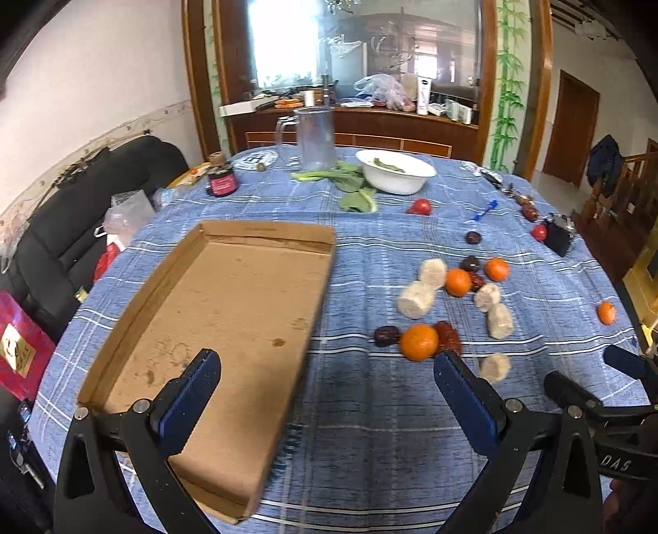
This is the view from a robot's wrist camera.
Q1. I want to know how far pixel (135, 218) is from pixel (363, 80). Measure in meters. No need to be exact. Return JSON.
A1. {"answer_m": 1.05}

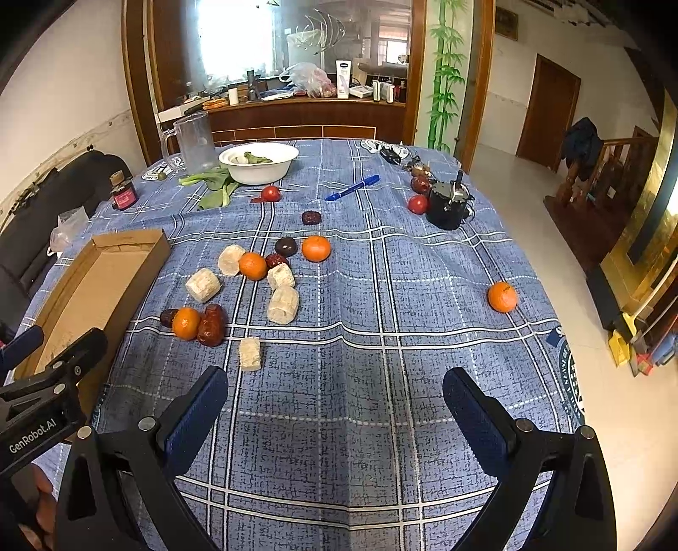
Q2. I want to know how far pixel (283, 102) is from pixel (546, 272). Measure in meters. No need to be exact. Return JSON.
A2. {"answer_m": 1.91}

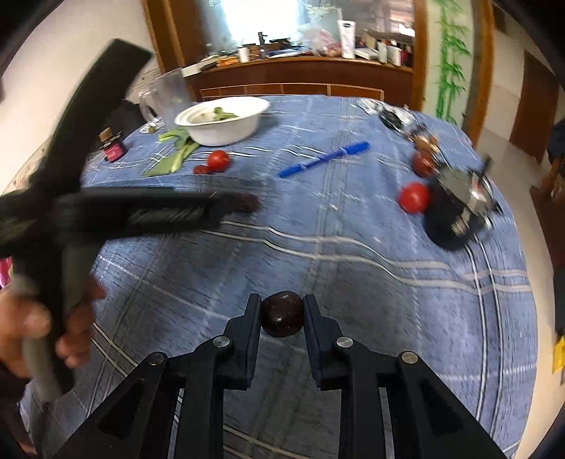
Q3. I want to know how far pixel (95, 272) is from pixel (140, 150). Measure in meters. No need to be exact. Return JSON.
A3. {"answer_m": 0.34}

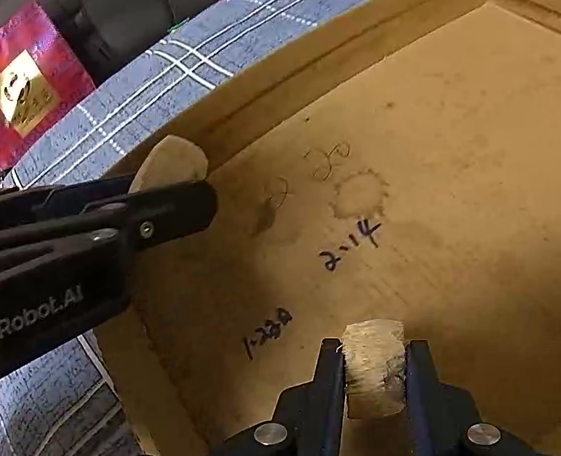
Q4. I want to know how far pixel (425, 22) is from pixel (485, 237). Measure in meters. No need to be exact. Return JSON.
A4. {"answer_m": 0.16}

